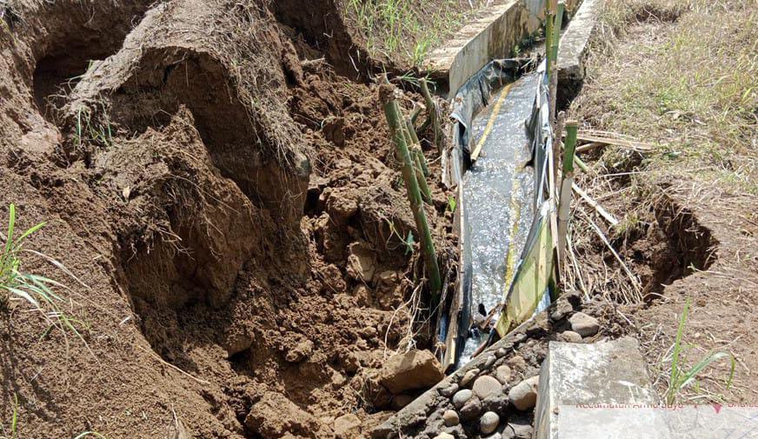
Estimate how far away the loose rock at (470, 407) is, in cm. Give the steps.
Edge pixels: (460, 417), (481, 402)
True size: about 10.9 cm
Size in the image = sqrt((481 - 460)^2 + (417 - 402)^2) = 26 px
Focal length: about 650 px
Depth = focal length * true size / size in the image = 650 * 10.9 / 26 = 272.5 cm
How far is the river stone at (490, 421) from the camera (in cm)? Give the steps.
Edge pixels: (489, 411), (489, 434)
True size: about 9.6 cm
Size in the image = 434 - 411 = 23 px
Depth = focal length * true size / size in the image = 650 * 9.6 / 23 = 271.3 cm
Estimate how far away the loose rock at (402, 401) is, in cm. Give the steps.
Edge pixels: (392, 408), (411, 395)
True size: about 11.3 cm
Size in the image = sqrt((411 - 392)^2 + (408 - 395)^2) = 23 px
Depth = focal length * true size / size in the image = 650 * 11.3 / 23 = 319.3 cm
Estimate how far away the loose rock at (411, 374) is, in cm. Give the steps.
Edge pixels: (379, 376), (441, 364)
True size: about 31.1 cm
Size in the image = sqrt((441 - 379)^2 + (376 - 364)^2) = 63 px
Depth = focal length * true size / size in the image = 650 * 31.1 / 63 = 320.9 cm
